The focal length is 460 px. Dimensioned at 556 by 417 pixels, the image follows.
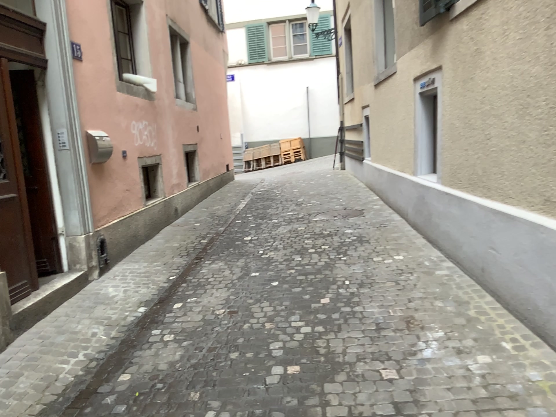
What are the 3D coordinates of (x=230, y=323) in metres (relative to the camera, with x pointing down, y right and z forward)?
(0.88, -0.33, 3.51)

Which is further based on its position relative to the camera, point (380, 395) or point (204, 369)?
point (204, 369)

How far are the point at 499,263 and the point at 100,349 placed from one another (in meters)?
2.91

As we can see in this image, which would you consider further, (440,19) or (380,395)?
(440,19)

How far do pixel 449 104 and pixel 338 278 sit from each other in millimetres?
1917

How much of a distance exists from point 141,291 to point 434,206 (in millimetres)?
3051

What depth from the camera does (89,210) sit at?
4.52 meters

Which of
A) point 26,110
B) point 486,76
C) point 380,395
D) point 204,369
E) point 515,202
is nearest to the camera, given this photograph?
point 380,395

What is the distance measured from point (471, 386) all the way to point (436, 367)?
0.25 meters

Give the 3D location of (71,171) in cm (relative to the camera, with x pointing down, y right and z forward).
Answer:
(-36, -194, 442)

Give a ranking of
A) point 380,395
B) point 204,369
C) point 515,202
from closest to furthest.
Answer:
point 380,395, point 204,369, point 515,202

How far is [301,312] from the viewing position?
11.7 feet

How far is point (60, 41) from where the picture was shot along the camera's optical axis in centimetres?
425

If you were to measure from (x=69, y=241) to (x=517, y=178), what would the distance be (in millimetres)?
3901

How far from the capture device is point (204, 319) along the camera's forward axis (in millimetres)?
3639

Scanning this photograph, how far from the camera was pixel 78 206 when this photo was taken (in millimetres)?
4465

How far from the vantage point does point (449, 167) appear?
14.3 feet

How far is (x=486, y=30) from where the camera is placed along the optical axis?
340cm

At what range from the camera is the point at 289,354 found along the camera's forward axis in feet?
9.73

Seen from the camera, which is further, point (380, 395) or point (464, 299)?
point (464, 299)

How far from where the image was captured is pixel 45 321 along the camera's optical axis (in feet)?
11.9

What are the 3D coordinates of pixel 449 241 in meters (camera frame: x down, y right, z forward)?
(0.31, 1.67, 4.37)

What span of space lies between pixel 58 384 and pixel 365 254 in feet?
10.4
